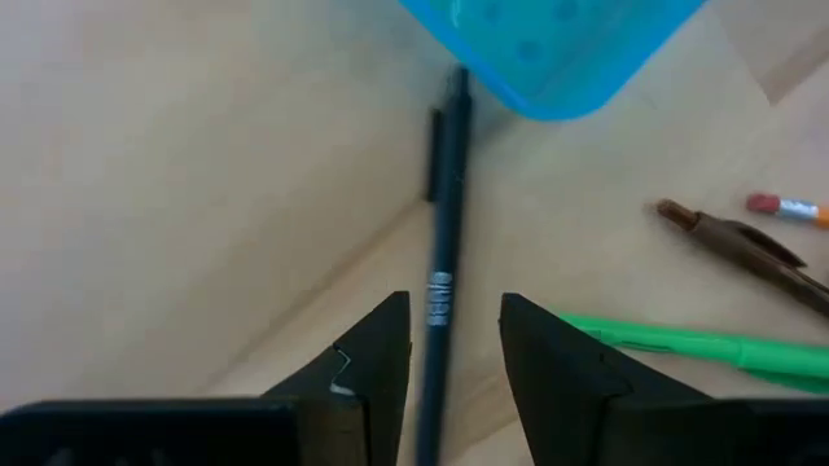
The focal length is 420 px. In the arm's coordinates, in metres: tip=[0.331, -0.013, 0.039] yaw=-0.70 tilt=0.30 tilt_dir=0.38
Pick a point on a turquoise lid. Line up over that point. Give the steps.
Turquoise lid: at (557, 47)
Where the gripper would land: (431, 281)
Offset right in the picture ≈ 0.042 m
Offset up in the picture ≈ 0.080 m
Picture right, in the arm's axes = (cos(yaw), sin(yaw)) = (cos(-0.70), sin(-0.70)) = (0.765, -0.644)
Picture up, in the arm's axes = (-sin(yaw), cos(yaw)) = (0.644, 0.765)
Move = offset right * picture right + offset up * picture up = 0.042 * (0.765, -0.644) + 0.080 * (0.644, 0.765) = (0.084, 0.034) m
Target = tip + move = (0.331, -0.013) + (0.084, 0.034) = (0.415, 0.021) m
Length of the move = sqrt(0.084^2 + 0.034^2) = 0.091 m
Already lined up (within 0.02 m)? 0.091 >= 0.02, so no
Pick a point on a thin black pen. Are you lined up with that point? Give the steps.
Thin black pen: at (444, 246)
Where the gripper would land: (431, 281)
Offset right in the picture ≈ 0.004 m
Offset up in the picture ≈ 0.012 m
Picture right, in the arm's axes = (cos(yaw), sin(yaw)) = (cos(-0.70), sin(-0.70)) = (0.765, -0.644)
Picture up, in the arm's axes = (-sin(yaw), cos(yaw)) = (0.644, 0.765)
Move = offset right * picture right + offset up * picture up = 0.004 * (0.765, -0.644) + 0.012 * (0.644, 0.765) = (0.011, 0.007) m
Target = tip + move = (0.331, -0.013) + (0.011, 0.007) = (0.342, -0.006) m
Length of the move = sqrt(0.011^2 + 0.007^2) = 0.013 m
Lined up (within 0.02 m)? 0.013 < 0.02, so yes
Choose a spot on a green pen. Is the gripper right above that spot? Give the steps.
Green pen: at (674, 348)
Where the gripper would land: (431, 281)
Offset right in the picture ≈ 0.089 m
Offset up in the picture ≈ -0.025 m
Picture right, in the arm's axes = (cos(yaw), sin(yaw)) = (cos(-0.70), sin(-0.70)) = (0.765, -0.644)
Picture up, in the arm's axes = (-sin(yaw), cos(yaw)) = (0.644, 0.765)
Move = offset right * picture right + offset up * picture up = 0.089 * (0.765, -0.644) + (-0.025) * (0.644, 0.765) = (0.052, -0.076) m
Target = tip + move = (0.331, -0.013) + (0.052, -0.076) = (0.383, -0.089) m
Length of the move = sqrt(0.052^2 + (-0.076)^2) = 0.092 m
Lined up (within 0.02 m)? 0.092 >= 0.02, so no
